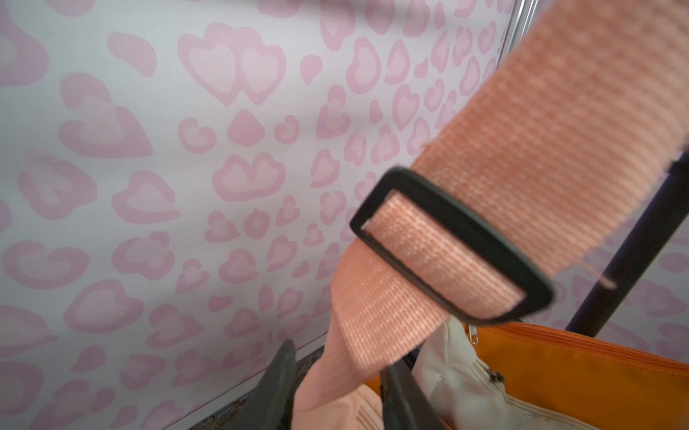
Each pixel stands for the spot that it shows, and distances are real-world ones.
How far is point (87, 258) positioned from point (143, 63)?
8.16 inches

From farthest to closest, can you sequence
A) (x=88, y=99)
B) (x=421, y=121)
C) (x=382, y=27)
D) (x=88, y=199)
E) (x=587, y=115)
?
(x=421, y=121) → (x=382, y=27) → (x=88, y=199) → (x=88, y=99) → (x=587, y=115)

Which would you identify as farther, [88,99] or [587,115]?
[88,99]

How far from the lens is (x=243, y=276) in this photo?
0.39 m

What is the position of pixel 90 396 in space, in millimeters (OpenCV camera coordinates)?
(-328, 227, 319)

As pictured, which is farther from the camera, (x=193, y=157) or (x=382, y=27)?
(x=382, y=27)

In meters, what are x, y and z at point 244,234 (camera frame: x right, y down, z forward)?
(-0.140, 0.029, 0.367)

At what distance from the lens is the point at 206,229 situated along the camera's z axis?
0.33 metres

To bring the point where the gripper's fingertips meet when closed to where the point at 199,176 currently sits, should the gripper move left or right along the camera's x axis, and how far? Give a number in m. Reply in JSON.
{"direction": "left", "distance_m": 0.173}

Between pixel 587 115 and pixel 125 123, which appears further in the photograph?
pixel 125 123

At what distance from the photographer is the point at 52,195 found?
235mm

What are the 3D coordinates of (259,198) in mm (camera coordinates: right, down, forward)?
(-115, -22, 361)

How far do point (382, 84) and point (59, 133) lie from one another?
0.41m

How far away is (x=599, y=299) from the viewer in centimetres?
24.4

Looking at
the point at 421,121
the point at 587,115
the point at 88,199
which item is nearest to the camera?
the point at 587,115

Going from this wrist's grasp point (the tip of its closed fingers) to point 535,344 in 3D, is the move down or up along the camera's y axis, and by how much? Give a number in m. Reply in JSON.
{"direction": "down", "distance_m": 0.072}

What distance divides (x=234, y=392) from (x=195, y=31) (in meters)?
0.53

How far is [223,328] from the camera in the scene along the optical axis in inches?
15.87

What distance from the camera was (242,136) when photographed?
0.32m

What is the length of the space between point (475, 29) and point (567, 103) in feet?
1.94

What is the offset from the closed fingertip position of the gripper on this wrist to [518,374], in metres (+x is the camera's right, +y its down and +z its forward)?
(0.184, 0.101, 0.148)

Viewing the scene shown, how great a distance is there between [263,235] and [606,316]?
421 mm

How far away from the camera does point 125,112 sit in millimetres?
245

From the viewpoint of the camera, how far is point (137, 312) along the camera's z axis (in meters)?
0.32

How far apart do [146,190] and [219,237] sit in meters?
0.10

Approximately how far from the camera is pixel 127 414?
358 millimetres

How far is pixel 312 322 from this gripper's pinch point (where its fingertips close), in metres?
0.47
